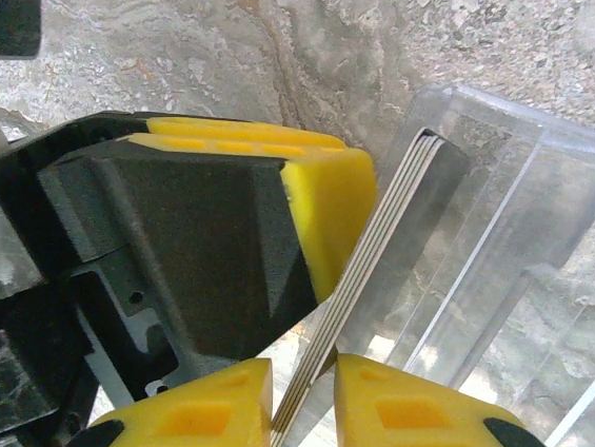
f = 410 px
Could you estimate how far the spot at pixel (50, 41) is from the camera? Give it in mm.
Approximately 214 mm.
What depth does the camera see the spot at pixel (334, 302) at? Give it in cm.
Looks like 8.4 cm.
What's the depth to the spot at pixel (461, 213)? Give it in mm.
Somewhere near 128 mm.
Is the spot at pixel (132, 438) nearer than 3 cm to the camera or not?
No
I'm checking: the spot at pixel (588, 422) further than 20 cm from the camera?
No
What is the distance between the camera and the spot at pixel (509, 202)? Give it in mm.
The spot at pixel (509, 202) sits about 122 mm away.
